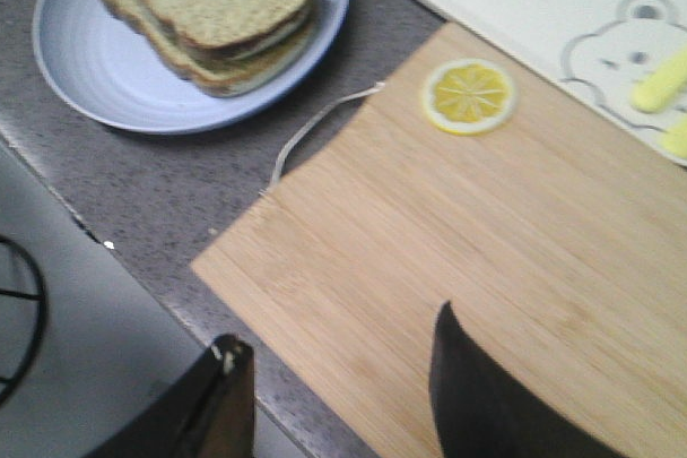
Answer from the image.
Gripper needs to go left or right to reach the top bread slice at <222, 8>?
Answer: Left
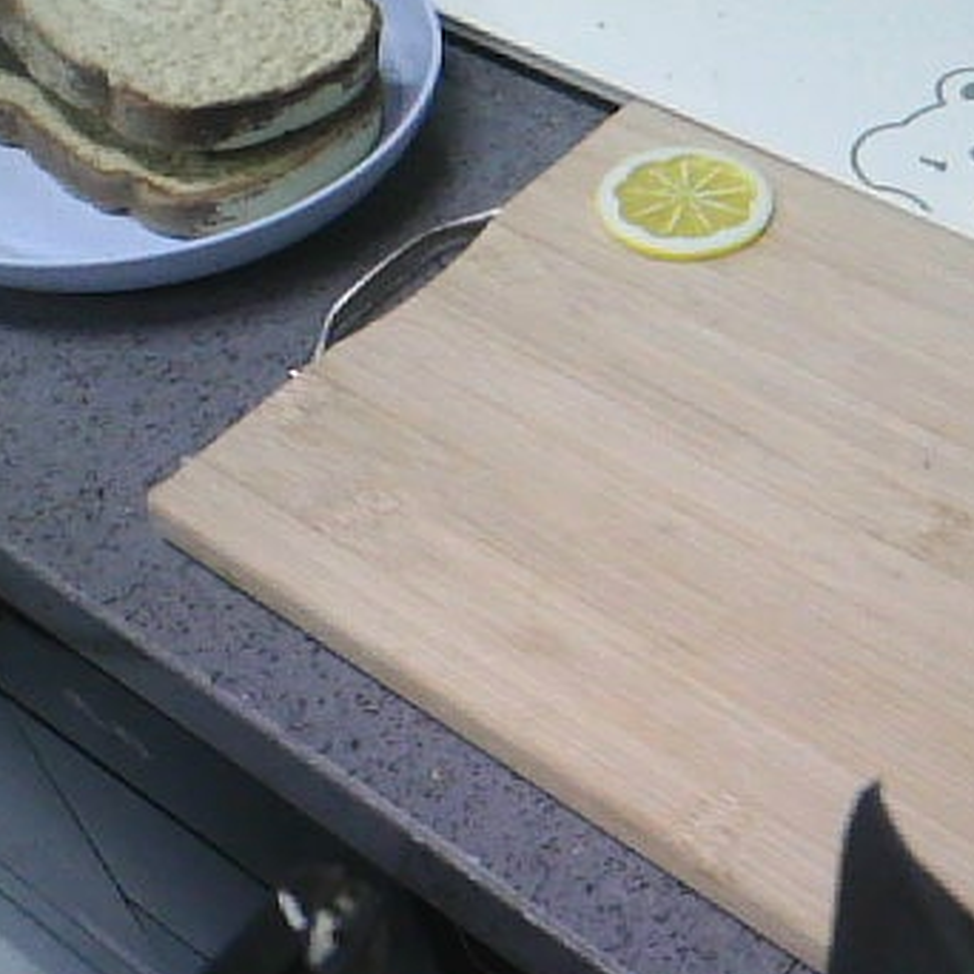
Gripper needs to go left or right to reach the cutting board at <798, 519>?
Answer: Right
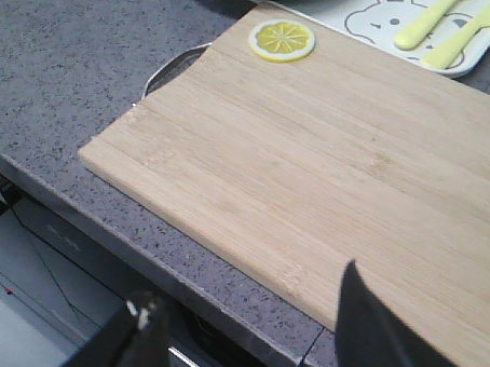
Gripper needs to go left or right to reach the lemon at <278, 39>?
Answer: Right
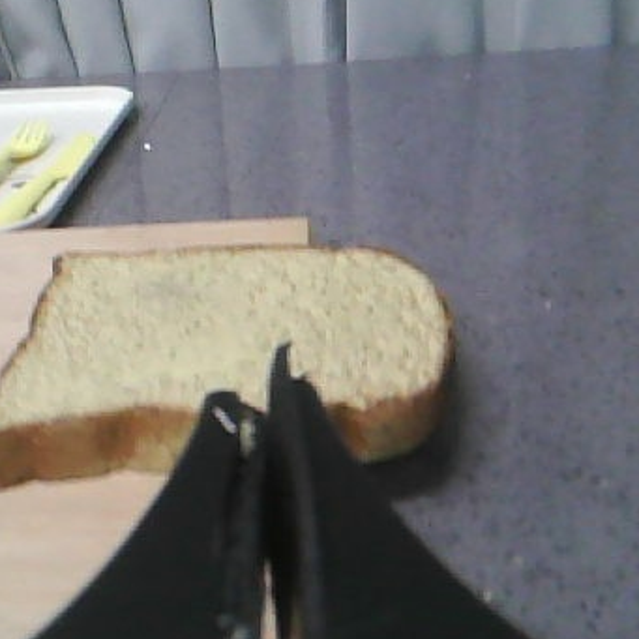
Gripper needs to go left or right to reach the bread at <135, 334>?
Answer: Left
